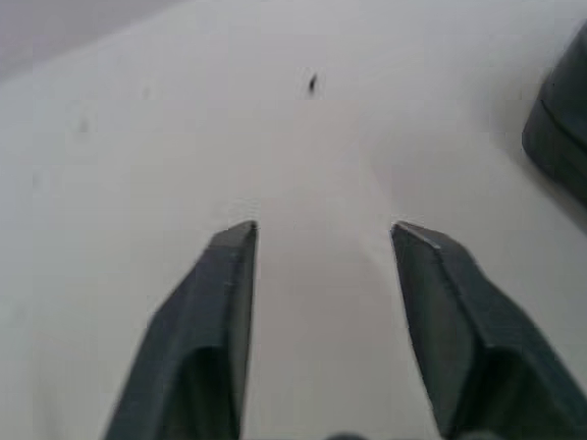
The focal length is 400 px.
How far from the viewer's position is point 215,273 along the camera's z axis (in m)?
0.070

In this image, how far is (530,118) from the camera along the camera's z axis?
0.507 feet

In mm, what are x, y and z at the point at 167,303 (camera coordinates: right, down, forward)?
(-21, 14, 66)

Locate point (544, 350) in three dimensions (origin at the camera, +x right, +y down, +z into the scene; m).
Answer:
(0.040, 0.021, 0.063)

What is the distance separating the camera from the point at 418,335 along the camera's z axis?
80 millimetres

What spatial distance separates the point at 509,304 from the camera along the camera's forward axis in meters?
0.066

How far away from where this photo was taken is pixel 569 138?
140 millimetres

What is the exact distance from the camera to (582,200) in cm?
14.2

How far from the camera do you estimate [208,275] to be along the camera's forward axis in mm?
69

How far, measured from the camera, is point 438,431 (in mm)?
74

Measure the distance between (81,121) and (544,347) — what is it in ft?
0.716

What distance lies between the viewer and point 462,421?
68 mm

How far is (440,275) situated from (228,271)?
0.038m

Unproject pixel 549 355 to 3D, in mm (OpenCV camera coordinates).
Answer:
(40, 21, 63)
